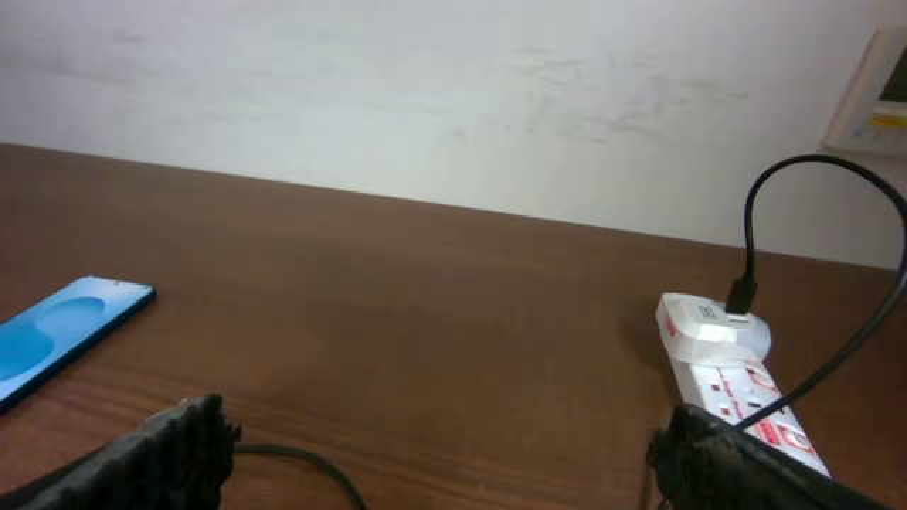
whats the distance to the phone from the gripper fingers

Around 38.9 cm.

